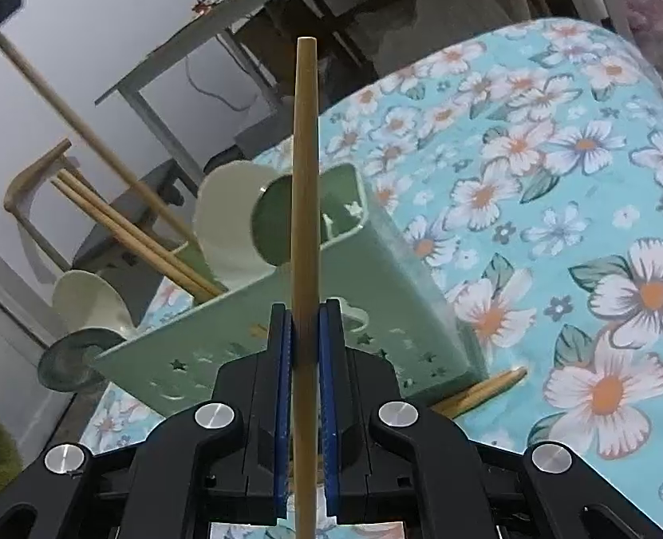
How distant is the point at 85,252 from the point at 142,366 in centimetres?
122.3

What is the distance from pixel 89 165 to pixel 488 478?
5.824 feet

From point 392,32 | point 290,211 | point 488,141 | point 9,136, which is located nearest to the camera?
point 290,211

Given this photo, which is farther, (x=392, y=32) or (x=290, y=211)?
(x=392, y=32)

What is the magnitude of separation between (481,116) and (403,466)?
0.428m

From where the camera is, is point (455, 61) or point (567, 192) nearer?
point (567, 192)

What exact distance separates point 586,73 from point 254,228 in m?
0.374

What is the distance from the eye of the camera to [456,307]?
31.5 cm

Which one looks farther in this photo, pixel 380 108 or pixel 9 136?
pixel 9 136

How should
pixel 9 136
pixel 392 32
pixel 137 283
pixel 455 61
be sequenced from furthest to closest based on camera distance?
pixel 137 283 → pixel 9 136 → pixel 392 32 → pixel 455 61

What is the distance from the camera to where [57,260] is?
128.9 centimetres

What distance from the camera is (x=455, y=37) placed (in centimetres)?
123.4

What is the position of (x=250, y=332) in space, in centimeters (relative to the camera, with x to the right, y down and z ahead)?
(-3.7, 3.0, 22.7)

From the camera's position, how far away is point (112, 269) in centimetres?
158.4

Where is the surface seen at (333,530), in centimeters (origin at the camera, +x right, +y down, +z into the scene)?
(0.3, 14.7, 24.7)

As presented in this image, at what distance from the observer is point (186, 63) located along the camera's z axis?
6.618ft

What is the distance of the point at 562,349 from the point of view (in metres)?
0.241

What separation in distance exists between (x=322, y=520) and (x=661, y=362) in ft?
0.646

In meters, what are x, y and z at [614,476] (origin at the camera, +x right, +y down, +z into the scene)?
(0.127, 0.098, 0.182)

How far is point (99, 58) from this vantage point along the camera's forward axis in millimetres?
1657

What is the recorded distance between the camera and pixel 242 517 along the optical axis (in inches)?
2.89

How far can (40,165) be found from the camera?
1.361 metres

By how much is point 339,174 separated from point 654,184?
208mm
